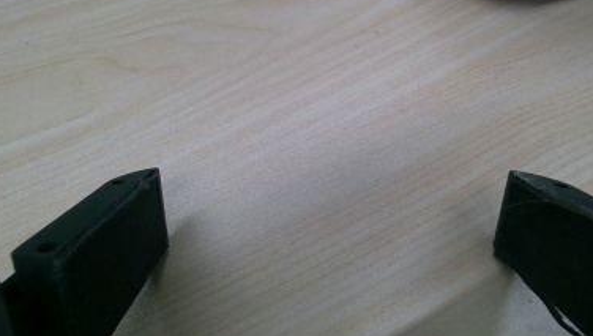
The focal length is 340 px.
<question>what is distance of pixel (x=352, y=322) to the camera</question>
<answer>about 9.3 cm</answer>
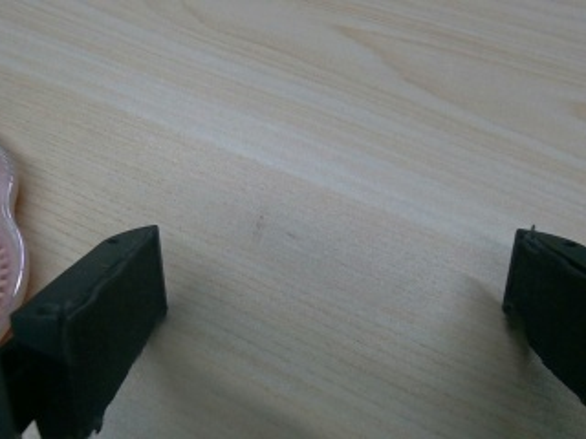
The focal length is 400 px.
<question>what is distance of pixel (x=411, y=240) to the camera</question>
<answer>about 10.8 cm</answer>
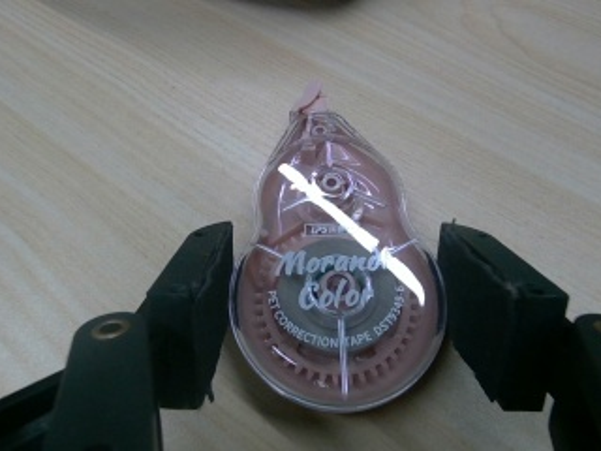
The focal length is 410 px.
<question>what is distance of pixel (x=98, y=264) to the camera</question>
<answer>about 11.4 cm</answer>
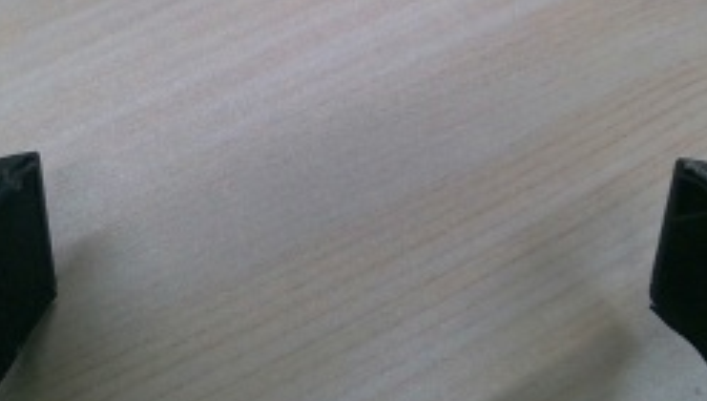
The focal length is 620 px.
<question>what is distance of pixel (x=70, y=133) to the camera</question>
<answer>about 11.0 cm</answer>
